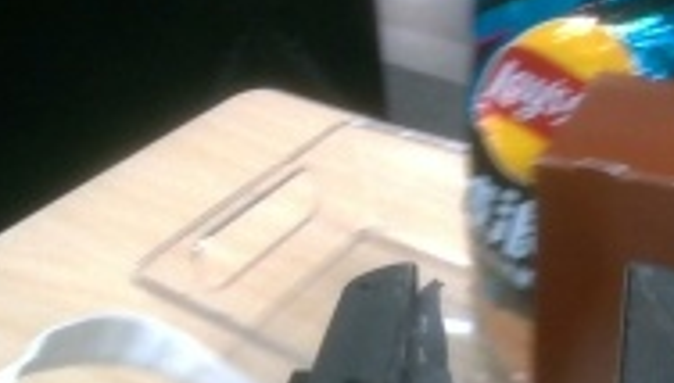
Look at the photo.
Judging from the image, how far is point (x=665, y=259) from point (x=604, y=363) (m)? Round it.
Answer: Looks like 0.04 m.
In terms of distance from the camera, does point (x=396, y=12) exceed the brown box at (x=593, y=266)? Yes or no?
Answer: yes
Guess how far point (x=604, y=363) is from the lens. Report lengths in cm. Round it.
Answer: It's about 19 cm away.
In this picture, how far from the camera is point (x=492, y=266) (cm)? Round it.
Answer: Maybe 28 cm.
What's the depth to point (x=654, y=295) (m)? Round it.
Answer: That's 0.09 m.
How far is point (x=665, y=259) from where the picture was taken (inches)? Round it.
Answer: Estimated at 6 in.
